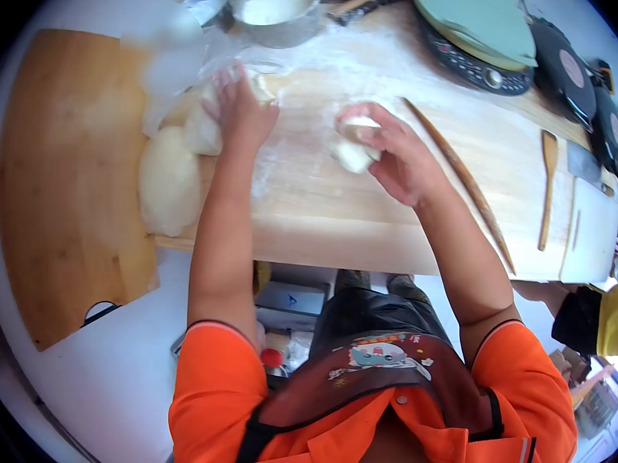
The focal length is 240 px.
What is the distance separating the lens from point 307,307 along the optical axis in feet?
3.940

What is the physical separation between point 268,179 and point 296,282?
0.940m

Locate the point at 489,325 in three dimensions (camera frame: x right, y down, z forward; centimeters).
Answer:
(24.4, 12.5, 23.2)

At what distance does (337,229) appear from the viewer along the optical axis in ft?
1.438

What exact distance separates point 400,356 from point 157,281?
1.837 feet

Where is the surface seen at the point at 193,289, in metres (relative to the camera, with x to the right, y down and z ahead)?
(-0.154, 0.076, 0.284)

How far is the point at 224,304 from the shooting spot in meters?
0.282

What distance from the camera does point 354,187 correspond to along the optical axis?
41.5cm

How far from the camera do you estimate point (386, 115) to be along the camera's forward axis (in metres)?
0.226

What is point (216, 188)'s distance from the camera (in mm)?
312

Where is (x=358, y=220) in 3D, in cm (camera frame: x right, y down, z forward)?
(9.2, -2.1, 43.4)

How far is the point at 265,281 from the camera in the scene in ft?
3.500

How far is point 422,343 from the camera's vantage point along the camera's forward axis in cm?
27.2

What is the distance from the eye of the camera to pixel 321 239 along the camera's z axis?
17.41 inches
